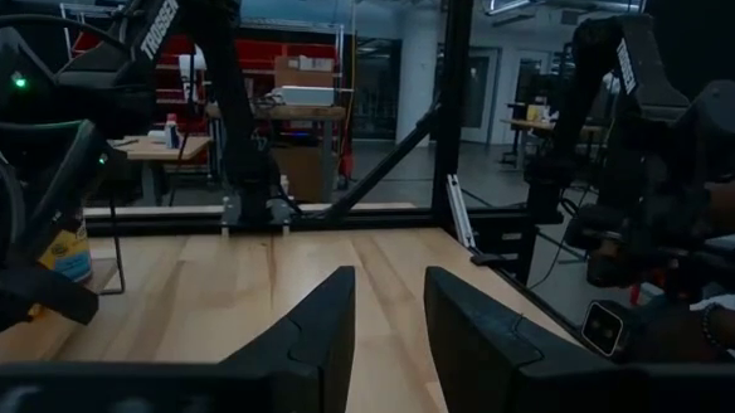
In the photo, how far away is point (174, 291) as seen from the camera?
0.521 metres

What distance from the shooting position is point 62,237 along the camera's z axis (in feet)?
1.301

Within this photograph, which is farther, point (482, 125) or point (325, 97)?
point (482, 125)

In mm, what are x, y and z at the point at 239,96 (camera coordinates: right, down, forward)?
(-200, -172, 637)

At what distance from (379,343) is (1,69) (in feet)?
1.264

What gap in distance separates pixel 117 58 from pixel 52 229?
16.7cm

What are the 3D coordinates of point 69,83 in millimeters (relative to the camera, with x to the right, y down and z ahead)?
(-232, -95, 312)

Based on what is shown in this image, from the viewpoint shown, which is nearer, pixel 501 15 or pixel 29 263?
pixel 29 263

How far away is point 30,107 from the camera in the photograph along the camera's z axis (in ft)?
0.934

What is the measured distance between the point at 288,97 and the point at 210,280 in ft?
7.765

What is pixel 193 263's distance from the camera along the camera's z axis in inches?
23.88

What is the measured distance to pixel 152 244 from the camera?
2.202 ft

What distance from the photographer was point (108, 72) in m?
0.342

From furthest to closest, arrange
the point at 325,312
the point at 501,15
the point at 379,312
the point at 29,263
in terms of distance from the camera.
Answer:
the point at 501,15 → the point at 379,312 → the point at 29,263 → the point at 325,312

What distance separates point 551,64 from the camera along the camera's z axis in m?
4.994

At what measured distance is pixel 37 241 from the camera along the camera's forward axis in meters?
0.258

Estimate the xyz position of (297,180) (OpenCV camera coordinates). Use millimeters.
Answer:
(-513, -187, 2986)

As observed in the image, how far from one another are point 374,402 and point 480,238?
1.720 ft

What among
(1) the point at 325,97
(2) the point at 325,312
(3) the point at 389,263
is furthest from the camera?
(1) the point at 325,97

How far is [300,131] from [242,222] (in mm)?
2517

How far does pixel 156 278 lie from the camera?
0.554 meters

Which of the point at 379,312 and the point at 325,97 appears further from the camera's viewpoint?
the point at 325,97

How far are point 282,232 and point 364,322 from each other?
1.116ft
